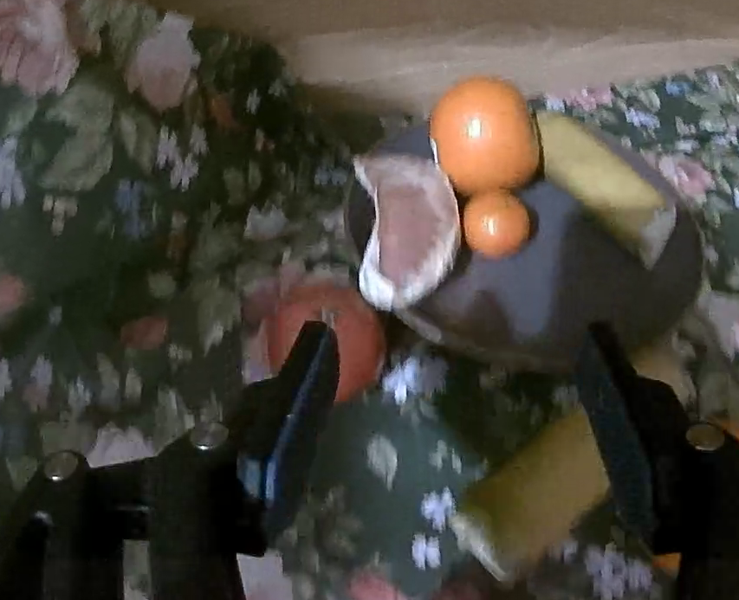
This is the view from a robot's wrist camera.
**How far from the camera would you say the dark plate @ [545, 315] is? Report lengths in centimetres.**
The dark plate @ [545, 315] is at a depth of 24 centimetres.

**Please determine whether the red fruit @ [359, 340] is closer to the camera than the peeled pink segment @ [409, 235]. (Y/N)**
Y.

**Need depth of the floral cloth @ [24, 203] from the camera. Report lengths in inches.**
The distance from the camera to the floral cloth @ [24, 203] is 7 inches.

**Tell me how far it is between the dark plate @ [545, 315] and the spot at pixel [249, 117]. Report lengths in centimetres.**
The real-world distance between the dark plate @ [545, 315] and the spot at pixel [249, 117] is approximately 18 centimetres.

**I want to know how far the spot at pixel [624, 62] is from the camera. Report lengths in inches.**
The z-distance from the camera to the spot at pixel [624, 62] is 14 inches.

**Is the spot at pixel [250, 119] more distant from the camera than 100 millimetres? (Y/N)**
Y.

